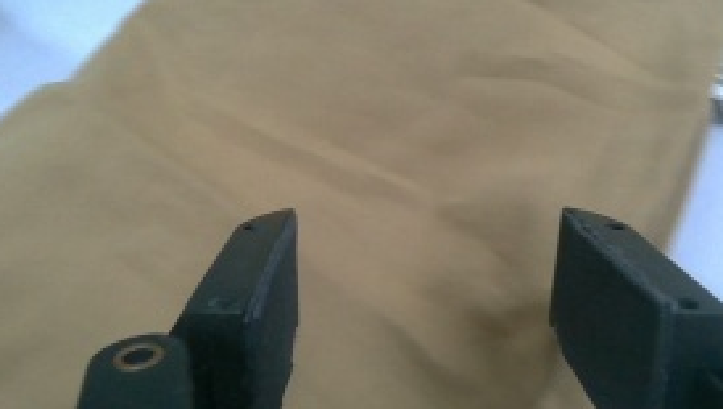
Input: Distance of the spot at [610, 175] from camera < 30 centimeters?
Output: Yes.
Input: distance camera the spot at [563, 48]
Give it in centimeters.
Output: About 17.4 centimeters.
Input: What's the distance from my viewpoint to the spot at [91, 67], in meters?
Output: It's roughly 0.167 meters from the lens.
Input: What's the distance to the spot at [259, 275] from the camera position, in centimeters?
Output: Roughly 7.9 centimeters from the viewpoint.
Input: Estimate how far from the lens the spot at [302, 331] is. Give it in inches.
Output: Approximately 5.4 inches.
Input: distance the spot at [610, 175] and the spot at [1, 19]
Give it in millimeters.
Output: Looks like 217 millimeters.
